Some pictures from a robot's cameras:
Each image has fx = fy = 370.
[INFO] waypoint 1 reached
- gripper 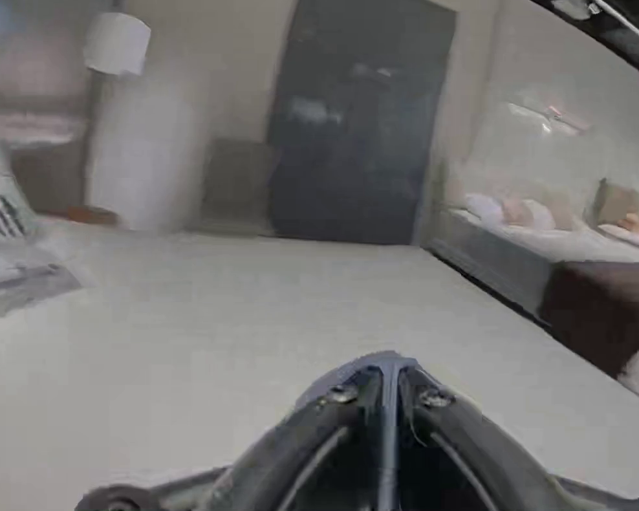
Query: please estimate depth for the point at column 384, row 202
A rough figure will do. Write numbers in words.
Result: Ten feet
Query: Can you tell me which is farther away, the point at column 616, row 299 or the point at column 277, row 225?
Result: The point at column 277, row 225
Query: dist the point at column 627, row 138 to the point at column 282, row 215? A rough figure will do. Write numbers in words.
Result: Fourteen feet
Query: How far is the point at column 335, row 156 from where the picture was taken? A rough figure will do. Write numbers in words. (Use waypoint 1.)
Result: Nine feet
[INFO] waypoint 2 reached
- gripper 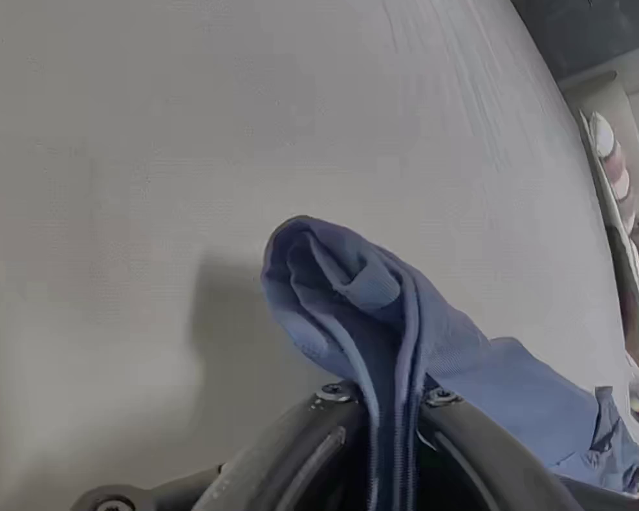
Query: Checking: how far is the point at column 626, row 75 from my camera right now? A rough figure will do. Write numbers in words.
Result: Seven feet
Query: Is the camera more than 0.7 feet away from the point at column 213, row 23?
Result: Nope
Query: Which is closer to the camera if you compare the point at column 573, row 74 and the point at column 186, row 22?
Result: The point at column 186, row 22
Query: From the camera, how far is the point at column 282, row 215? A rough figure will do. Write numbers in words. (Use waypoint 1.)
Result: Ten feet
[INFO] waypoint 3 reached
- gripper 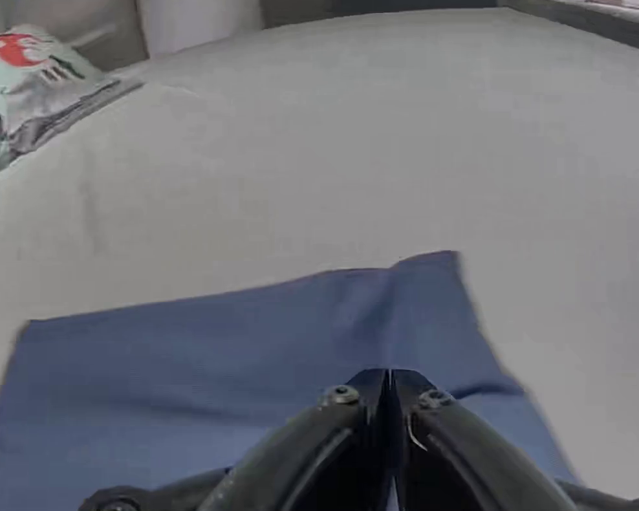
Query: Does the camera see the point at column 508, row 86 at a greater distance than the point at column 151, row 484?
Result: Yep
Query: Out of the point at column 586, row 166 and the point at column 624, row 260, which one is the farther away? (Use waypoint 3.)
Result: The point at column 586, row 166
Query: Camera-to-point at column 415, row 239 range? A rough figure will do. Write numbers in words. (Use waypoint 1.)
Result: Eleven feet
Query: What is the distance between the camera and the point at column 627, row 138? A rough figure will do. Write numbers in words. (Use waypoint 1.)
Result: Eleven feet
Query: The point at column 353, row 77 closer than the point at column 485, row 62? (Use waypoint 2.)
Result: Yep
